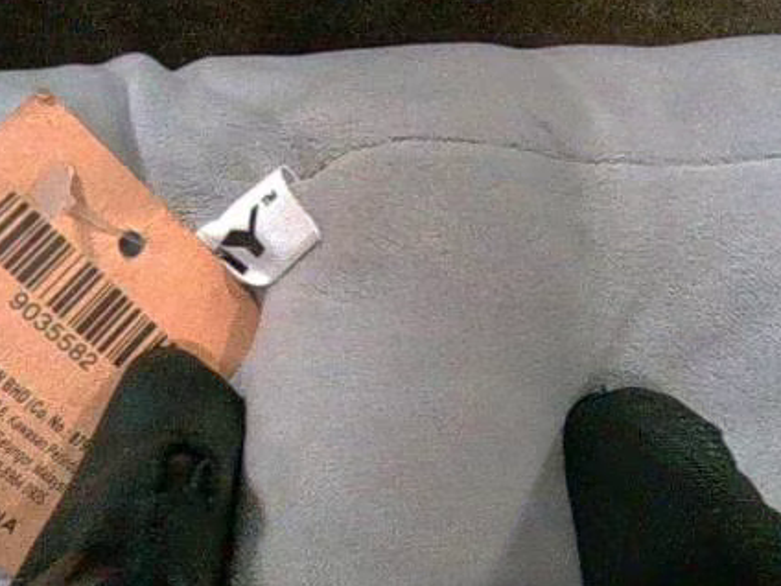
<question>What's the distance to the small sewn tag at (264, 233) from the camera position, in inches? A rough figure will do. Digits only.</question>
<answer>4</answer>
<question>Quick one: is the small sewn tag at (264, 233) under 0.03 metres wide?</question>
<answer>Yes</answer>
